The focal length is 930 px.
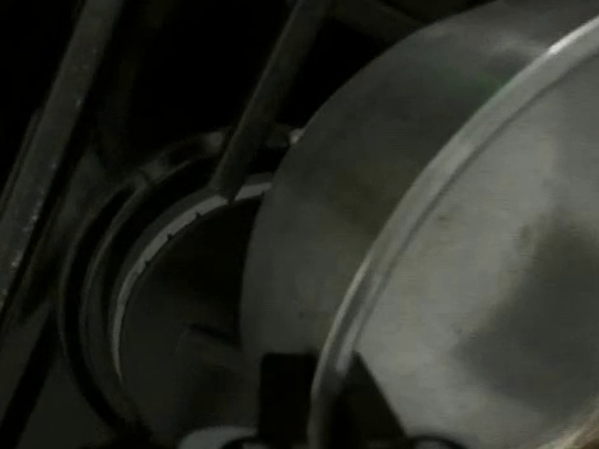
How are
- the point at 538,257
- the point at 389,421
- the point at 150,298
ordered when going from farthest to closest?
the point at 150,298 → the point at 538,257 → the point at 389,421

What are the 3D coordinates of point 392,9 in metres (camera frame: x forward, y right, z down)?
(0.261, 0.023, -0.056)

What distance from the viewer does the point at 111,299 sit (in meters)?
0.310

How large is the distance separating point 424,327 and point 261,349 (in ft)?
0.211

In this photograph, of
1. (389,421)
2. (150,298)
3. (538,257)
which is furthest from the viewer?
(150,298)

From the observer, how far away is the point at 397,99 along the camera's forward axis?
17.7cm

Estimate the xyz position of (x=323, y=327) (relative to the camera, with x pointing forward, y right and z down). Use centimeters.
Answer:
(16.3, 0.4, 1.8)

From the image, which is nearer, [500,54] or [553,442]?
[500,54]

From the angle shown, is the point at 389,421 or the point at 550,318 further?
the point at 550,318

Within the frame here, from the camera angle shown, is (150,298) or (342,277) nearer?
(342,277)

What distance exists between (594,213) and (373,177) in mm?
100

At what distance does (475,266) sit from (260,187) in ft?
0.227

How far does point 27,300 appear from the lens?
0.307 meters

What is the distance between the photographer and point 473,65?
16.4cm

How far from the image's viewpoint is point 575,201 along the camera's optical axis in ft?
0.806

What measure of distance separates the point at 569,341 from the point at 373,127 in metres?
0.109

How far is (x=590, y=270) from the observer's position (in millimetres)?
254

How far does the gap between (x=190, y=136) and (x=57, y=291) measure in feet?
0.231

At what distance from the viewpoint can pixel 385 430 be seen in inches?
5.51

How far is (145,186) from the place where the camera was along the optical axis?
0.983 ft

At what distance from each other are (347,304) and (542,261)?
4.38 inches

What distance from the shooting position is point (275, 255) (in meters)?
0.198

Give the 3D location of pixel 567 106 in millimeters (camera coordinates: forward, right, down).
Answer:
(233, 60, -27)
